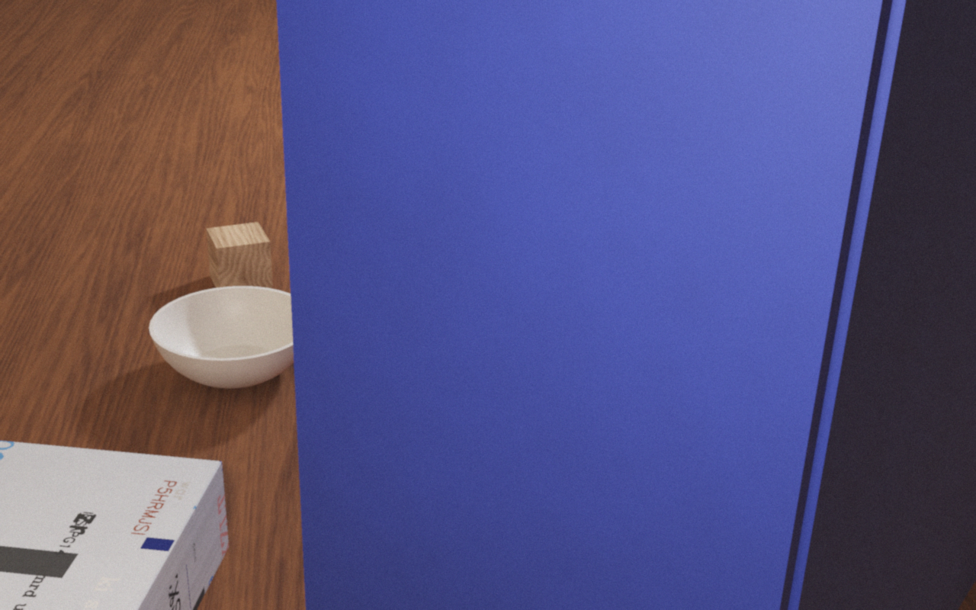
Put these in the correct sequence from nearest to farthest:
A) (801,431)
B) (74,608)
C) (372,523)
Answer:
(801,431) → (372,523) → (74,608)

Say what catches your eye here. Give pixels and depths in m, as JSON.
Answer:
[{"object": "bowl", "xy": [226, 335], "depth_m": 0.967}]

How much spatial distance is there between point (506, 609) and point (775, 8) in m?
0.268

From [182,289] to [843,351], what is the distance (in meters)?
0.778

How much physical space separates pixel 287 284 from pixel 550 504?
650mm

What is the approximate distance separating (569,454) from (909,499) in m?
0.164

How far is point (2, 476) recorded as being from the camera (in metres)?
0.698

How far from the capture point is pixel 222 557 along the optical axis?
0.734 meters

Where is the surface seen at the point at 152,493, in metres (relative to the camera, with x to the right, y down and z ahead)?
(-0.186, 0.105, 0.686)

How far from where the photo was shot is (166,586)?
640 mm

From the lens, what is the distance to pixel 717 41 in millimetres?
358

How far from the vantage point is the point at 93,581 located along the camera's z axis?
2.029 ft

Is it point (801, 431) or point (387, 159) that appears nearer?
point (801, 431)

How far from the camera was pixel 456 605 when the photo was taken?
519mm

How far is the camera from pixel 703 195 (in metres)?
0.379

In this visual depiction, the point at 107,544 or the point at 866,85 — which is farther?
the point at 107,544

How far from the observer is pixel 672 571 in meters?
0.439

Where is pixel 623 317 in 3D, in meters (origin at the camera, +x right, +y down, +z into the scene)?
(0.045, 0.004, 0.413)
